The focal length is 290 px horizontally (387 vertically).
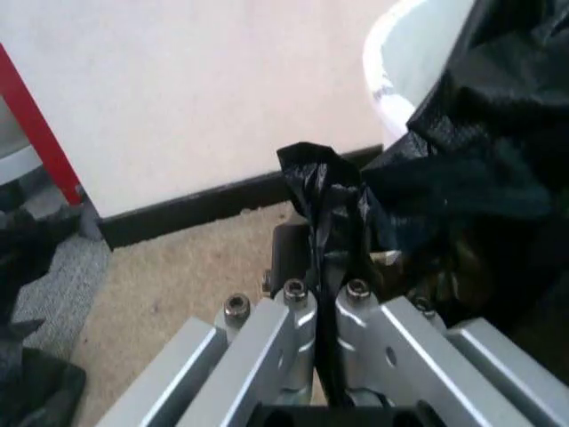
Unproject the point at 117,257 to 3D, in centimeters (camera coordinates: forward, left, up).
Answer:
(52.1, 29.9, -5.5)

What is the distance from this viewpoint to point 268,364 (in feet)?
0.240

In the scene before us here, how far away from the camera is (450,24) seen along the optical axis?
23.2cm

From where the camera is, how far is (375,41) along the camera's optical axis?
178 mm

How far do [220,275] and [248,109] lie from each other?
0.661ft

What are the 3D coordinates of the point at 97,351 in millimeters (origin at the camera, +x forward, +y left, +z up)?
(405, 262, -143)

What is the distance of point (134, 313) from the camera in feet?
1.427

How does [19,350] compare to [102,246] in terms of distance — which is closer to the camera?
[19,350]

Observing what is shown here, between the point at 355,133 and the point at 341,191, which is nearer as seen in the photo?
the point at 341,191

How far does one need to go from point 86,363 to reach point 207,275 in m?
0.185

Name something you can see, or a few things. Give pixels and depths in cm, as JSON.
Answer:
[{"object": "bag", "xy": [332, 214], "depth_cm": 11.5}]

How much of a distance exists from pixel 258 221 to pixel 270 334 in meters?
0.452

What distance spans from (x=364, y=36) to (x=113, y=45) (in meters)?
0.354

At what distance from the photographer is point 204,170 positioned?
0.503 meters

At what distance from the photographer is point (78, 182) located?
647 millimetres

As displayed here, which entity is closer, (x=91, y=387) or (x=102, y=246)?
(x=91, y=387)

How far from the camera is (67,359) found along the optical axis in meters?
0.408

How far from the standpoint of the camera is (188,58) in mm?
411
